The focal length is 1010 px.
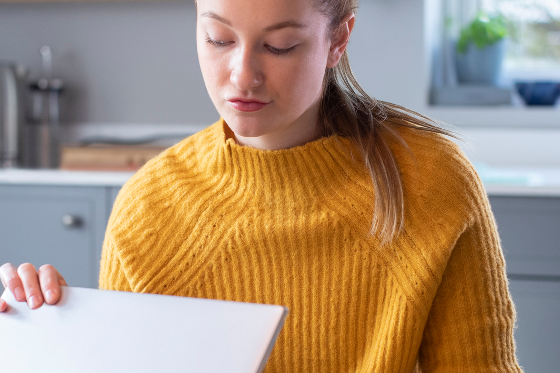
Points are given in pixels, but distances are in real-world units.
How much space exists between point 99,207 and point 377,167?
146cm

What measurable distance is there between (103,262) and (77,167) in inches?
59.8

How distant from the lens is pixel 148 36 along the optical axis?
3.01 meters

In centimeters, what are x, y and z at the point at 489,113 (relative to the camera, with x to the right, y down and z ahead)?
(58, -20, 284)

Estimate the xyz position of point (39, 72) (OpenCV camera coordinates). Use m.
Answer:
(-0.73, -0.35, 3.07)

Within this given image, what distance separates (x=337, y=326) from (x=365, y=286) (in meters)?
0.05

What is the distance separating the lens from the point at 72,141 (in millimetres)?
3074

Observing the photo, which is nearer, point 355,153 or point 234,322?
point 234,322

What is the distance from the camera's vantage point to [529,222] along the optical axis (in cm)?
228

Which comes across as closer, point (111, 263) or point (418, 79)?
point (111, 263)

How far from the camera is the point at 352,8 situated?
1.15m

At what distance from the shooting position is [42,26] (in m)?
3.07

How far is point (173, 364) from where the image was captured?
729mm

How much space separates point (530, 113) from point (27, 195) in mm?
1381

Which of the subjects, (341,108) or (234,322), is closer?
(234,322)

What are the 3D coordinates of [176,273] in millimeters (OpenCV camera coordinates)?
(-120, 101, 1168)

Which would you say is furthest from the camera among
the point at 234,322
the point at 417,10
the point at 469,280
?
the point at 417,10

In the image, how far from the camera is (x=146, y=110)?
3.04m

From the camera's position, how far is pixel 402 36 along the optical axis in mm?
2820

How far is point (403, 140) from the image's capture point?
1.18m

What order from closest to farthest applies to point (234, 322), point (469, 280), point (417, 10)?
1. point (234, 322)
2. point (469, 280)
3. point (417, 10)

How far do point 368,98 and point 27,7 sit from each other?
2061 millimetres

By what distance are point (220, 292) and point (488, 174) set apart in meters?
1.49
